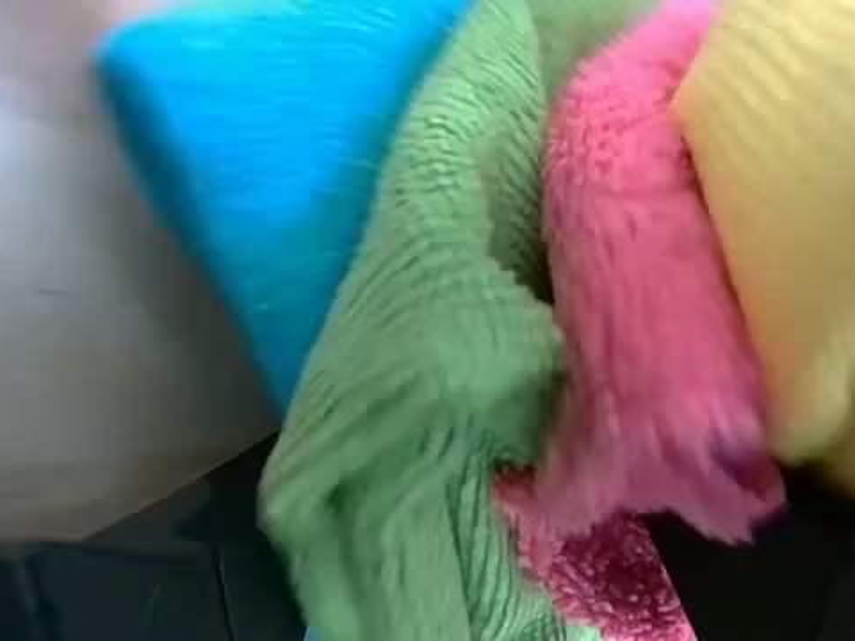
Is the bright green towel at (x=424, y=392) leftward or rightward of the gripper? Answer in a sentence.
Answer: It's left for the bright green towel at (x=424, y=392).
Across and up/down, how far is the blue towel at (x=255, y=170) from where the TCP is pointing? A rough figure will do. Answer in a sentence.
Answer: You'd go 0.03 metres to the left and 0.05 metres up.
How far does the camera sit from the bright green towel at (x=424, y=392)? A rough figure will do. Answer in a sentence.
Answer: I'd estimate 0.06 metres.
